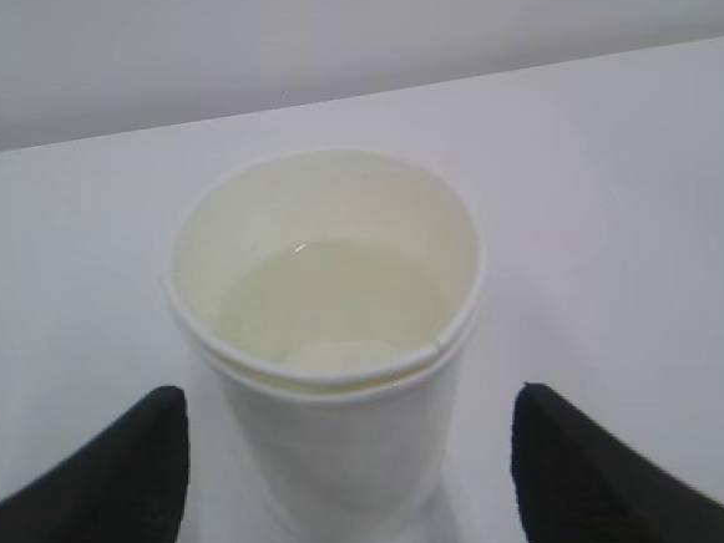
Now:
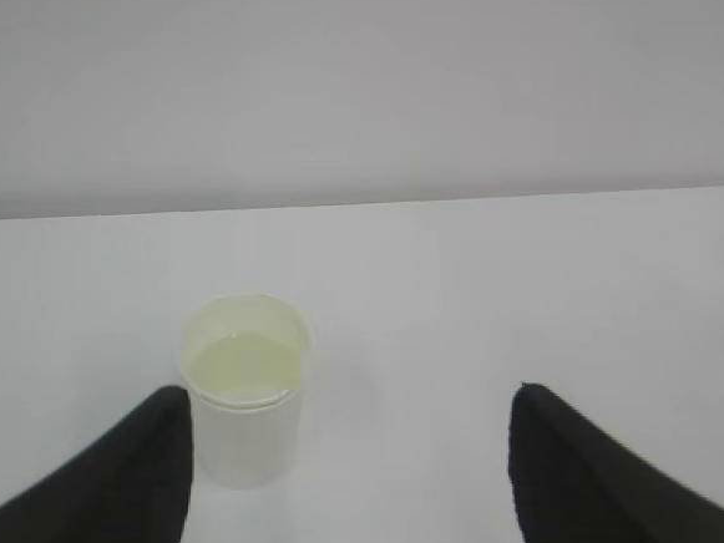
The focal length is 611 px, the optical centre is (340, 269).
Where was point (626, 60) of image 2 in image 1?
out of view
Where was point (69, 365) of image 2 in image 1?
[32, 350]
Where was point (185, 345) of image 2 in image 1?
[198, 268]
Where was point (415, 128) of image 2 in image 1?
out of view
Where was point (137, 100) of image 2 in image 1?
out of view
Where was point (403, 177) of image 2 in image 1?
[509, 40]
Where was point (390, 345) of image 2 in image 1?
[559, 264]
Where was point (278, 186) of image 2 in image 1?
[332, 75]
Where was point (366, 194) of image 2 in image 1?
[458, 75]
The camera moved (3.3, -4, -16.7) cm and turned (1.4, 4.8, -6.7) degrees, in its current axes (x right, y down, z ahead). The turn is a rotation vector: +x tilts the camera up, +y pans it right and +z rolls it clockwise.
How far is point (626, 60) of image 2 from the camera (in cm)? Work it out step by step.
Same point in image 1: out of view, so can't triangulate
Depth by eye ≈ 53.0 cm
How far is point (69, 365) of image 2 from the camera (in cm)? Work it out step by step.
Same point in image 1: (32, 350)
Lens distortion: small
Corrected for the turn = (32, 350) rotated by (-1.4, -4.8, 6.7) degrees = (-45, 328)
Disparity in x = -45 - 69 = -114 px
Pixels from centre = -45 - 340 = -385 px
Depth = (focal length × move right - pixels from centre × move ahead) / disparity = (611 × 3.3 - (-385) × (-16.7)) / (-114) = (2016.3 - 6429.5) / (-114) = -4413.2 / (-114) = 38.7 cm
